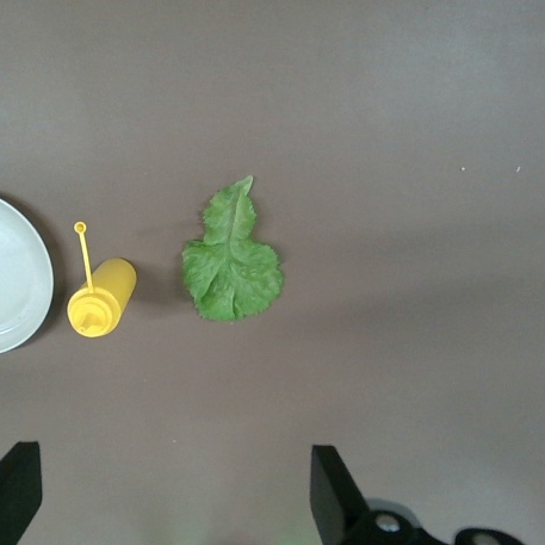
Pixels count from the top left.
lateral correction for the leaf: right
the yellow bottle lateral side: left
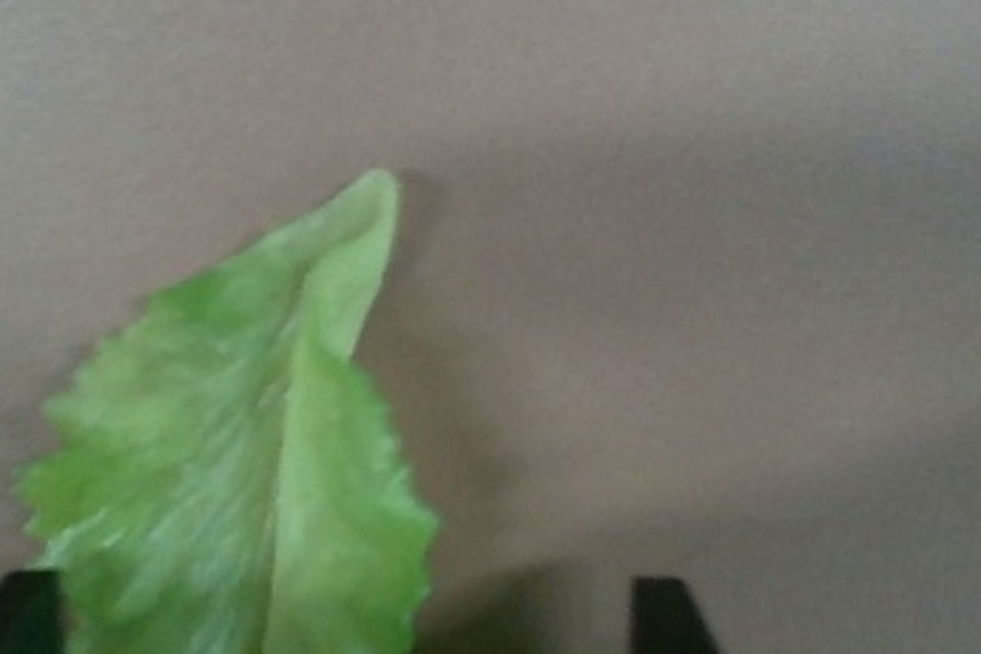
lateral correction for the green lettuce leaf: left
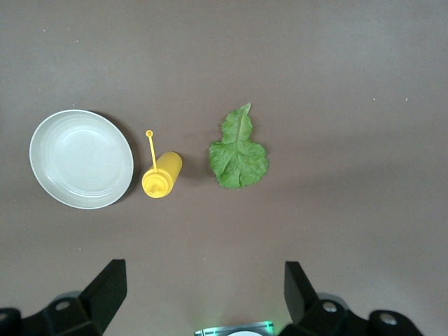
lateral correction for the yellow bottle: left
